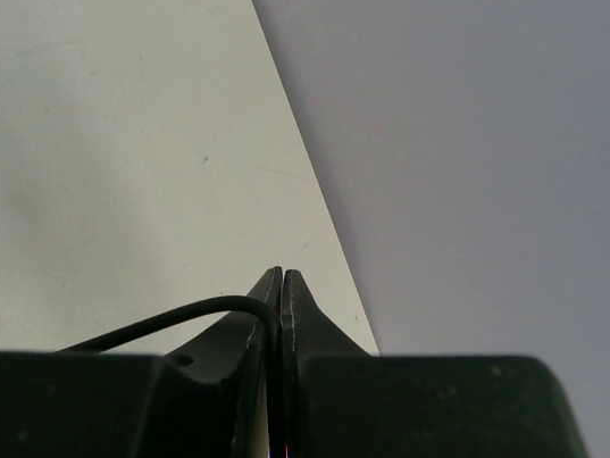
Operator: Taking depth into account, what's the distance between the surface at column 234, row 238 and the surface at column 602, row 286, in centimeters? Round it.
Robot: 39cm
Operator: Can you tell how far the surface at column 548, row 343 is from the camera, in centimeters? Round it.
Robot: 50cm
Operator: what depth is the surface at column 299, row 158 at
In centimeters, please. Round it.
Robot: 61cm
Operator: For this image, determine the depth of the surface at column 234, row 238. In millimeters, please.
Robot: 512mm
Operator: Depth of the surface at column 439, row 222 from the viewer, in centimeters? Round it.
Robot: 54cm
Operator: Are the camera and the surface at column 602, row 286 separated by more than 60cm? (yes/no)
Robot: No
